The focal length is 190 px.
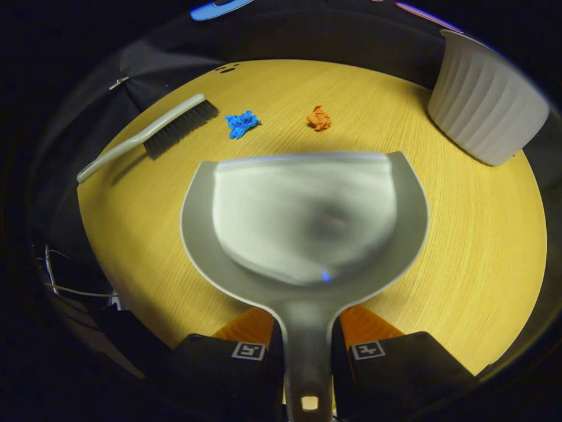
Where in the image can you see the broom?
(153,133)

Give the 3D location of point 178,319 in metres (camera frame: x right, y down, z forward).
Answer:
(-0.113, 0.125, 0.144)

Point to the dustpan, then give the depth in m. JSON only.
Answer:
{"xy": [305, 228], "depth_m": 0.168}

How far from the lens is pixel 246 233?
175mm

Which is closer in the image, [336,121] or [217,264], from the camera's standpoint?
[217,264]

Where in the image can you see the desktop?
[479, 256]

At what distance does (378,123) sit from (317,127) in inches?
3.56

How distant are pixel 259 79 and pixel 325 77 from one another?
0.151 meters

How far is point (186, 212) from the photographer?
0.154m

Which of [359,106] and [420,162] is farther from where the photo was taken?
[359,106]

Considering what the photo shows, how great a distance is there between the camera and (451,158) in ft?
0.548

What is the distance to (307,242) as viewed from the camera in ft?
0.536

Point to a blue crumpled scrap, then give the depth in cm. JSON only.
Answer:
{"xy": [241, 123], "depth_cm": 23.0}

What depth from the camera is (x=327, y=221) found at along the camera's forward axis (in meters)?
0.166

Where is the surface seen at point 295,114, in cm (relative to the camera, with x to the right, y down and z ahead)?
(1.6, -16.0, 24.1)

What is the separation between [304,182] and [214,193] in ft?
0.310

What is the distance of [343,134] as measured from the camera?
209 millimetres

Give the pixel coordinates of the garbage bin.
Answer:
[487,105]

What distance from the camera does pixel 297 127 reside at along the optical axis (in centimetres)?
22.7

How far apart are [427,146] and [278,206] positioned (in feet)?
0.712

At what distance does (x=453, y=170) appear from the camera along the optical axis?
159mm

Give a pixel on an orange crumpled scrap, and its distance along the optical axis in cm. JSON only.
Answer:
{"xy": [318, 118], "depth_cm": 20.9}

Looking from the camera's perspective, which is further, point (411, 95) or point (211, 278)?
point (411, 95)
